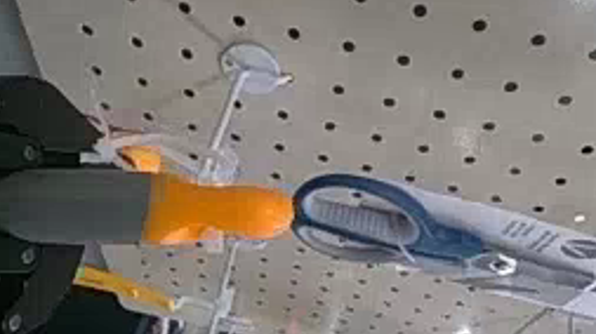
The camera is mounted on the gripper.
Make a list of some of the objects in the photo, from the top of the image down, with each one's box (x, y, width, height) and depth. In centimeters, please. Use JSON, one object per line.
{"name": "metal pegboard hook", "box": [198, 42, 94, 139], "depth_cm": 28.1}
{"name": "yellow-handled tool", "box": [73, 266, 104, 47], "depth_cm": 38.0}

